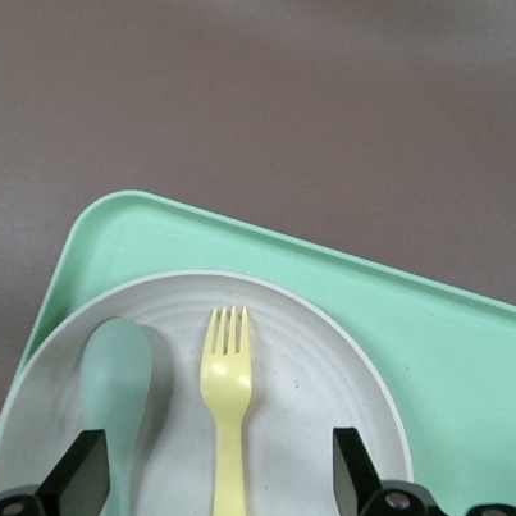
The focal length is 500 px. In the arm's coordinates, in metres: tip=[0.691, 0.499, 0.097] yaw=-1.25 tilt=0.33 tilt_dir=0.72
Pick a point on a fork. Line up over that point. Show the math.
Fork: at (225, 377)
Spot straight below the gripper: (253, 417)
Gap right in the picture: about -0.011 m
Gap up in the picture: about 0.021 m
Picture right, in the arm's axes = (cos(yaw), sin(yaw)) = (cos(-1.25), sin(-1.25)) = (0.315, -0.949)
Picture up, in the arm's axes = (-sin(yaw), cos(yaw)) = (0.949, 0.315)
Move = gap right * picture right + gap up * picture up = -0.011 * (0.315, -0.949) + 0.021 * (0.949, 0.315) = (0.016, 0.017) m
Goal = tip + move = (0.691, 0.499) + (0.016, 0.017) = (0.707, 0.516) m
Distance to move = sqrt(0.016^2 + 0.017^2) = 0.023 m
Lined up before the move (within 0.02 m)? 0.023 >= 0.02, so no
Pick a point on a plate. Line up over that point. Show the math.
Plate: at (316, 383)
Spot straight below the gripper: (253, 417)
Gap right in the picture: about 0.032 m
Gap up in the picture: about 0.016 m
Picture right, in the arm's axes = (cos(yaw), sin(yaw)) = (cos(-1.25), sin(-1.25)) = (0.315, -0.949)
Picture up, in the arm's axes = (-sin(yaw), cos(yaw)) = (0.949, 0.315)
Move = gap right * picture right + gap up * picture up = 0.032 * (0.315, -0.949) + 0.016 * (0.949, 0.315) = (0.025, -0.025) m
Goal = tip + move = (0.691, 0.499) + (0.025, -0.025) = (0.716, 0.474) m
Distance to move = sqrt(0.025^2 + (-0.025)^2) = 0.035 m
Lined up before the move (within 0.02 m)? 0.035 >= 0.02, so no
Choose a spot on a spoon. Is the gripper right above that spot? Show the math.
Spoon: at (117, 360)
Spot straight below the gripper: (253, 417)
Gap right in the picture: about -0.060 m
Gap up in the picture: about 0.029 m
Picture right, in the arm's axes = (cos(yaw), sin(yaw)) = (cos(-1.25), sin(-1.25)) = (0.315, -0.949)
Picture up, in the arm's axes = (-sin(yaw), cos(yaw)) = (0.949, 0.315)
Move = gap right * picture right + gap up * picture up = -0.060 * (0.315, -0.949) + 0.029 * (0.949, 0.315) = (0.009, 0.066) m
Goal = tip + move = (0.691, 0.499) + (0.009, 0.066) = (0.700, 0.565) m
Distance to move = sqrt(0.009^2 + 0.066^2) = 0.067 m
Lined up (within 0.02 m)? 0.067 >= 0.02, so no
